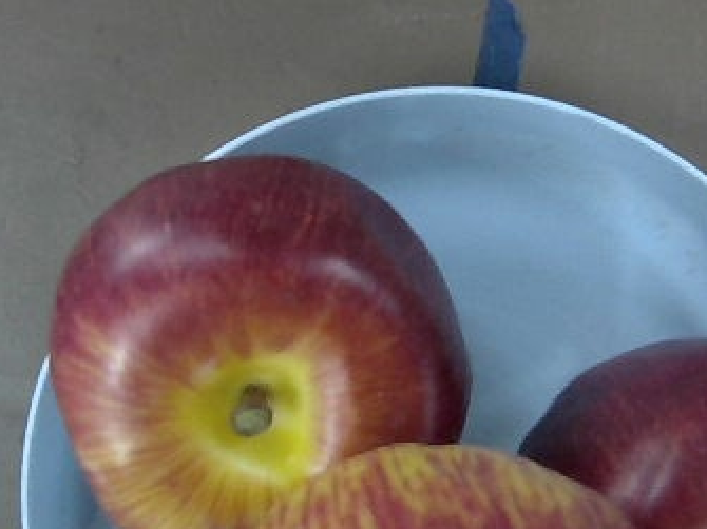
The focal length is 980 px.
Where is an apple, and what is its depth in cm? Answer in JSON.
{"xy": [256, 327], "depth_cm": 15.7}
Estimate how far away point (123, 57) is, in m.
0.222
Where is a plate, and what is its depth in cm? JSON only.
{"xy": [583, 247], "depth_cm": 21.9}
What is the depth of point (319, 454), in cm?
16.2
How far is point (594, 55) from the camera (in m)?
0.219
